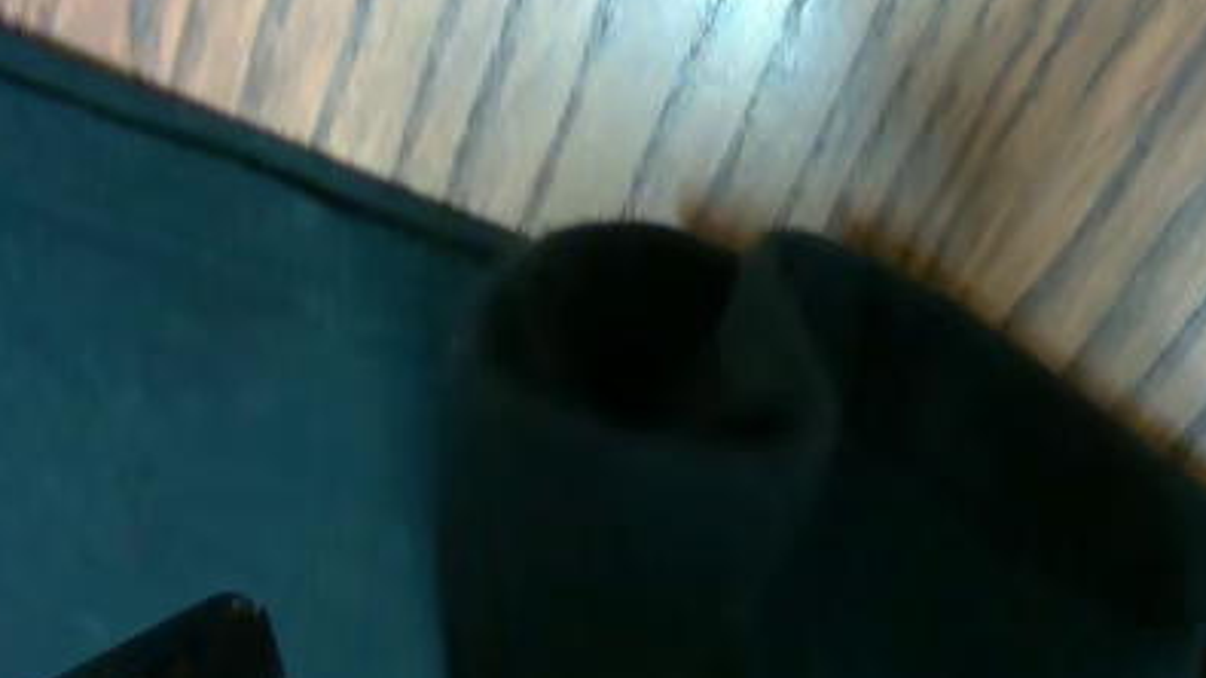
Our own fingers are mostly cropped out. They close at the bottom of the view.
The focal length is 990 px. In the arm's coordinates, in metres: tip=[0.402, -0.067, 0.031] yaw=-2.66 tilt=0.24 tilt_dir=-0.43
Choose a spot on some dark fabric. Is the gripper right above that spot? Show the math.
Dark fabric: at (838, 581)
Spot straight below the gripper: (771, 517)
Offset right in the image ≈ 0.008 m
Offset up in the image ≈ -0.012 m
Image right, in the arm's axes = (cos(yaw), sin(yaw)) = (cos(-2.66), sin(-2.66)) = (-0.886, -0.463)
Image up, in the arm's axes = (-sin(yaw), cos(yaw)) = (0.463, -0.886)
Move = offset right * image right + offset up * image up = 0.008 * (-0.886, -0.463) + (-0.012) * (0.463, -0.886) = (-0.013, 0.007) m
Goal = tip + move = (0.402, -0.067) + (-0.013, 0.007) = (0.389, -0.060) m
Length of the move = sqrt((-0.013)^2 + 0.007^2) = 0.015 m
Lined up (within 0.02 m)? 0.015 < 0.02, so yes
